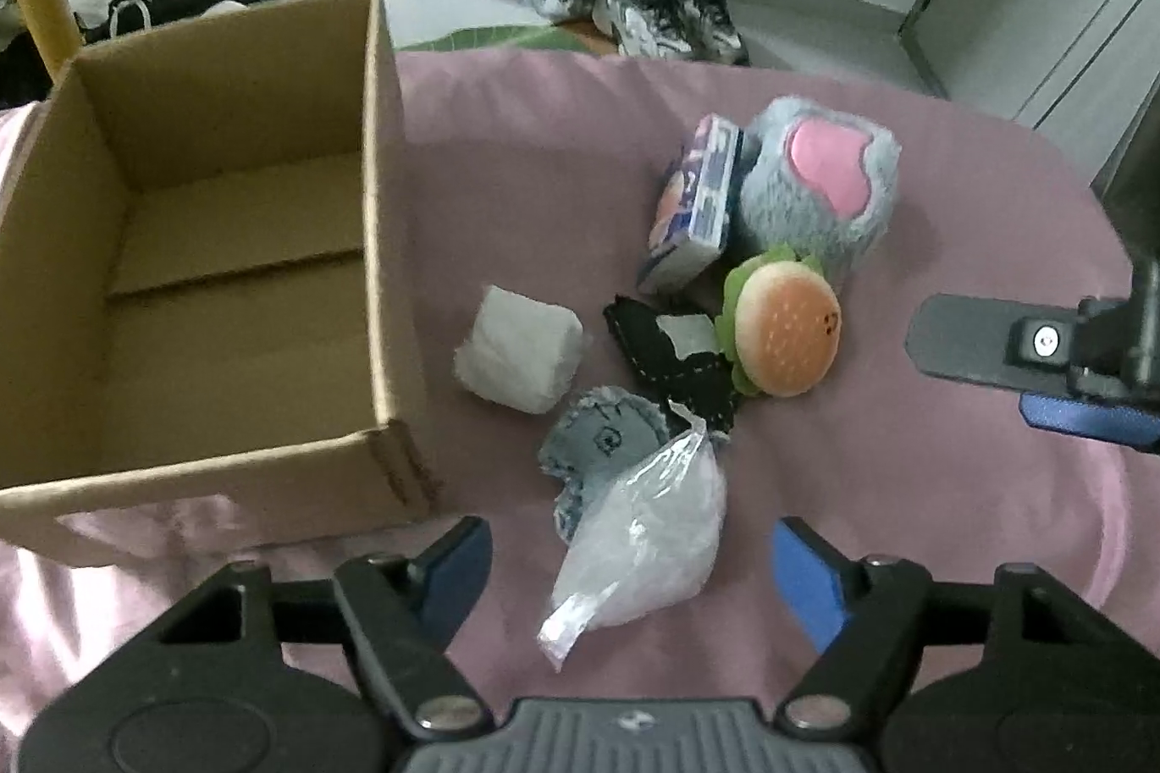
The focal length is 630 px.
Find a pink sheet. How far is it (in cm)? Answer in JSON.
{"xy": [938, 170], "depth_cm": 33.7}
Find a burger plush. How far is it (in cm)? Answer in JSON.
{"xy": [790, 335], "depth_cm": 23.7}
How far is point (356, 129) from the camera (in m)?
0.256
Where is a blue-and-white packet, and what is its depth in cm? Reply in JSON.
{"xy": [697, 200], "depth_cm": 24.1}
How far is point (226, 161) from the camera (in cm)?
24.0
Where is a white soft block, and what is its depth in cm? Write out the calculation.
Position in the image: (519, 348)
Endpoints: (469, 335), (576, 370)
Size in pixels = sqrt((576 - 469)**2 + (370 - 335)**2) = 113 px
Real size ~ 4.2 cm
Depth = focal length * real size / size in pixels = 630 * 4.2 / 113 = 23.4 cm
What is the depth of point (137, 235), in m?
0.224
